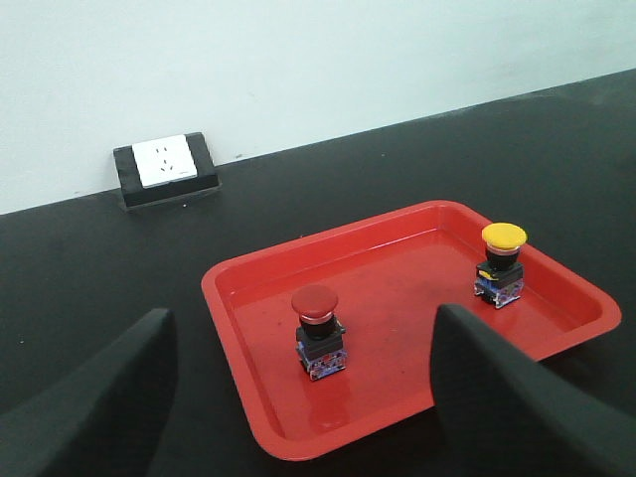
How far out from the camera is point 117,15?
73.5cm

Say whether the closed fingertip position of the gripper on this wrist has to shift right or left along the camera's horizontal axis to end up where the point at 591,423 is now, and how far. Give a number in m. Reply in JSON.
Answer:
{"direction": "right", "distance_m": 0.040}

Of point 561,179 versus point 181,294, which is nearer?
point 181,294

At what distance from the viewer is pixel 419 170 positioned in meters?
0.790

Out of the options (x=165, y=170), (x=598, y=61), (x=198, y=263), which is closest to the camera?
(x=198, y=263)

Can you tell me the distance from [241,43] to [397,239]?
439mm

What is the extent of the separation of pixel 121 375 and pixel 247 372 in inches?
12.99

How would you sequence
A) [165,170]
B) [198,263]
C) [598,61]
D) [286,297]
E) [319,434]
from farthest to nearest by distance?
[598,61]
[165,170]
[198,263]
[286,297]
[319,434]

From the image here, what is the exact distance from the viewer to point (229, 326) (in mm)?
451

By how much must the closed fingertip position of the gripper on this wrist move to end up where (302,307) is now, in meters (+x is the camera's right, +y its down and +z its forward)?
(-0.005, 0.044, 0.274)

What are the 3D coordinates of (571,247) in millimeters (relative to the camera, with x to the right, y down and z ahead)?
(300, 37, 564)

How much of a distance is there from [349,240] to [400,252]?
0.207 feet

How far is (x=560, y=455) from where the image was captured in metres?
0.067

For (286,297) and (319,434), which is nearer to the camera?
(319,434)

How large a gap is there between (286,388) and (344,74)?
0.640m

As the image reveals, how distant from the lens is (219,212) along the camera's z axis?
2.399ft

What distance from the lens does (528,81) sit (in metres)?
1.071

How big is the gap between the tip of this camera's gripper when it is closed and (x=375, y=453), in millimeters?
288

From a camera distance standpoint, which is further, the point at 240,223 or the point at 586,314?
the point at 240,223

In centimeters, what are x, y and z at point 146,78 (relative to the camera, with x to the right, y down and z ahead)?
(-25.8, -22.0, 78.7)

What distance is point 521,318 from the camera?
46.7 cm

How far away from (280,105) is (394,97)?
0.765 ft

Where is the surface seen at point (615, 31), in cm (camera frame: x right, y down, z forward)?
(68.3, -41.1, 109.9)

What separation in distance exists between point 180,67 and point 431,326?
22.73 inches

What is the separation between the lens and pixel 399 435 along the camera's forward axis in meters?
0.375

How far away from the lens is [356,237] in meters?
0.586

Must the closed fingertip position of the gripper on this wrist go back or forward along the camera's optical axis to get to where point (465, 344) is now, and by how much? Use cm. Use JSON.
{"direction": "back", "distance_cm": 2.1}
